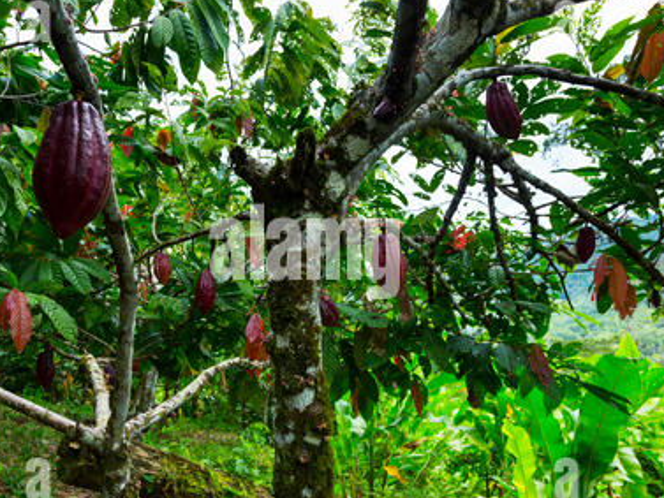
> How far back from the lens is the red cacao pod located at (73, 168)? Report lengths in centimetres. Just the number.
82.5
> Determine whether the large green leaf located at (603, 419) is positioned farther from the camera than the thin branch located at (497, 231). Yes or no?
yes
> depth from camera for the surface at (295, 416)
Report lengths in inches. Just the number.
49.3
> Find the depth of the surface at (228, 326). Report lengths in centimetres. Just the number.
246.6
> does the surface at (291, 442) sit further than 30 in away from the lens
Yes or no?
yes
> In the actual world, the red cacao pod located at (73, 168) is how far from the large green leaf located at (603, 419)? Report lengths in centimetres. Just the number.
312.3
